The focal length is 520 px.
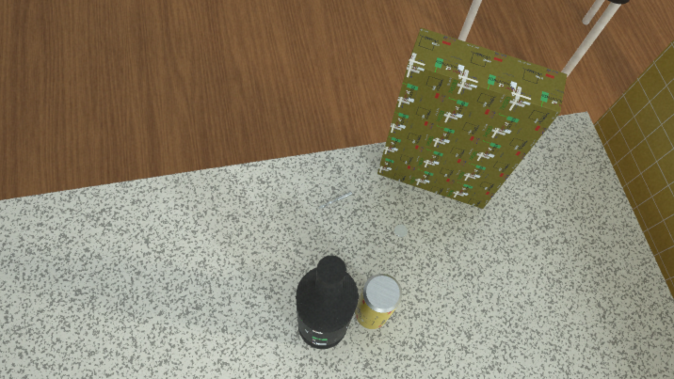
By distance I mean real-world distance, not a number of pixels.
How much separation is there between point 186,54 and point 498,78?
1.435m

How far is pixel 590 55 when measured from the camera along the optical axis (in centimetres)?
193.8

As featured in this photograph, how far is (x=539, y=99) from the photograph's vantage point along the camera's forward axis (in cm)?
62.4

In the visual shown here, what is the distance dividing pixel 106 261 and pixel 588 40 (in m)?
1.509

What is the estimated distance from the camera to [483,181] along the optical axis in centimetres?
81.3

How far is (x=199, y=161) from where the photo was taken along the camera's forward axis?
1.663 metres

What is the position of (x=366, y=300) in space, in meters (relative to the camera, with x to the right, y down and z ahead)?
(0.040, 0.147, 0.685)

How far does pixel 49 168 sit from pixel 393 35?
1229 millimetres

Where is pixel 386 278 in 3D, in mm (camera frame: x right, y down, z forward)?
(67, 120, 697)

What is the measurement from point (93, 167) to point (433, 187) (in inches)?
46.37

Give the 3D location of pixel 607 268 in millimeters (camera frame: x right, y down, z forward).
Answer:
(461, 134, 861)

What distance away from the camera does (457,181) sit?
84.0 cm

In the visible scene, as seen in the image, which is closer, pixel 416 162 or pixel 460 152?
pixel 460 152

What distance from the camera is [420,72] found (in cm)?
64.2

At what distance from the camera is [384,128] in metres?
1.752

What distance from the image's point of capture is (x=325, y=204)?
2.878 feet

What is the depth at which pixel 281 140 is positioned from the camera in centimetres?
171.1

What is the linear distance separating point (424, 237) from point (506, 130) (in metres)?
0.257

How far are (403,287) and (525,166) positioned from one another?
0.328 m
